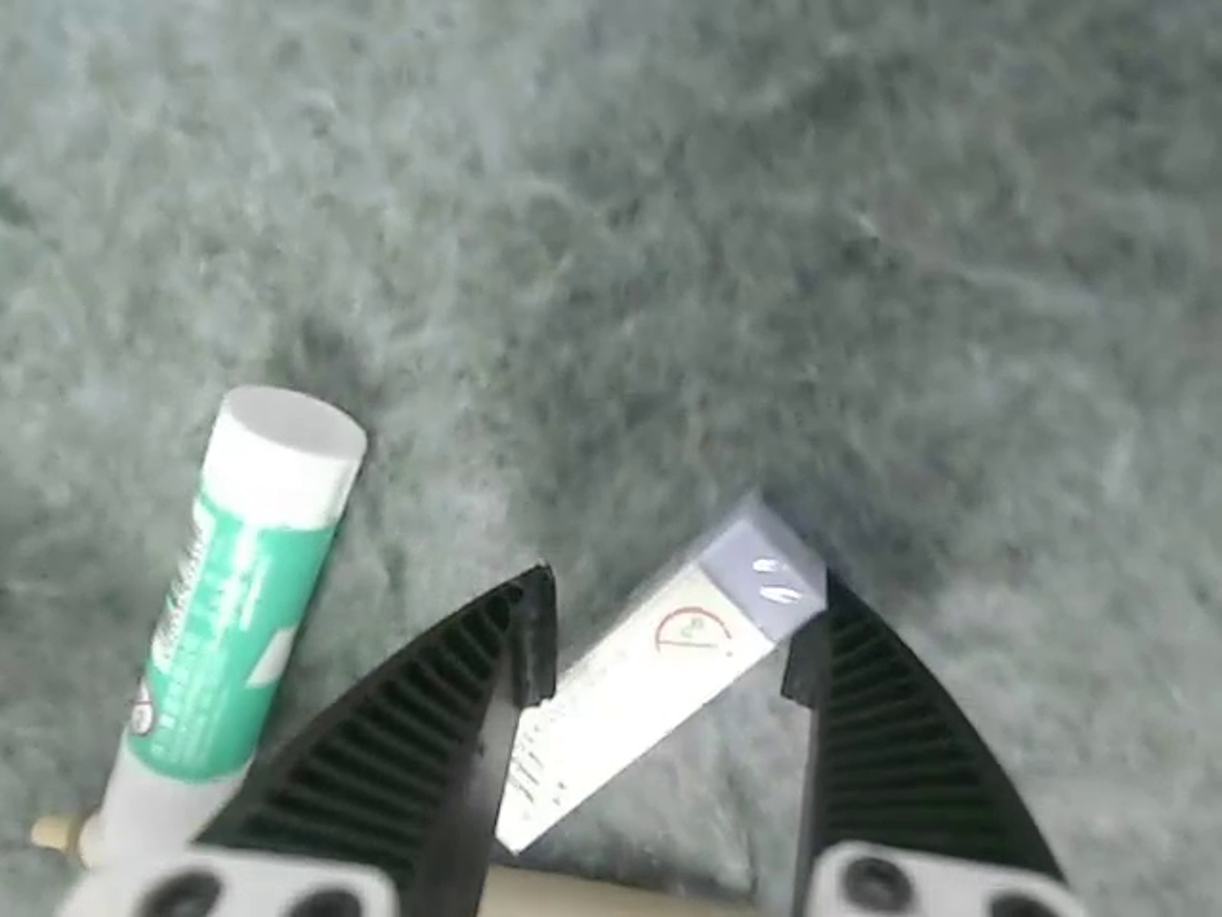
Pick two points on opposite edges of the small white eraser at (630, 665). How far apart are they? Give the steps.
True size ≈ 1.7 cm
Endpoints: (604, 634), (678, 724)
Size in pixels = √((678 - 604)² + (724 - 634)²) = 117 px
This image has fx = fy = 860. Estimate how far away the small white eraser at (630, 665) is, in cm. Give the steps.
Depth = focal length × true size / size in pixels = 860 × 1.7 / 117 = 12.5 cm
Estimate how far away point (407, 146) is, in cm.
12.2
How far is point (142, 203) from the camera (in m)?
0.136
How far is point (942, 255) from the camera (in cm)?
11.0
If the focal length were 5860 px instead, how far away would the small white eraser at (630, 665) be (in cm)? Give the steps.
Depth = focal length × true size / size in pixels = 5860 × 1.7 / 117 = 85.1 cm
